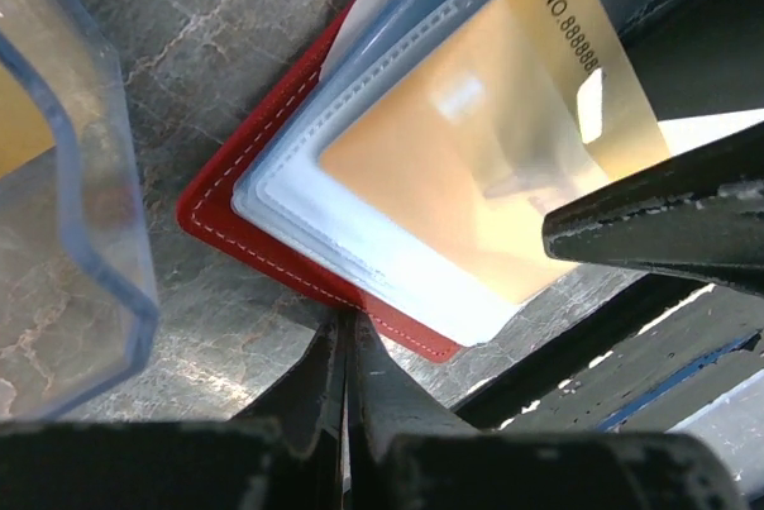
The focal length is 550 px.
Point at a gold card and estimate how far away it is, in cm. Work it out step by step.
Pixel: (466, 156)
Endpoints: (417, 235), (623, 49)
Span in pixels = √((623 − 417)² + (235 − 49)²) = 278 px
True span ≈ 5.4 cm
Depth = focal length × true span / span in pixels = 550 × 5.4 / 278 = 10.7 cm
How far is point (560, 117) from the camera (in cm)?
11.2
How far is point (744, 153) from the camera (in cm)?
7.3
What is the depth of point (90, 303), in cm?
11.9
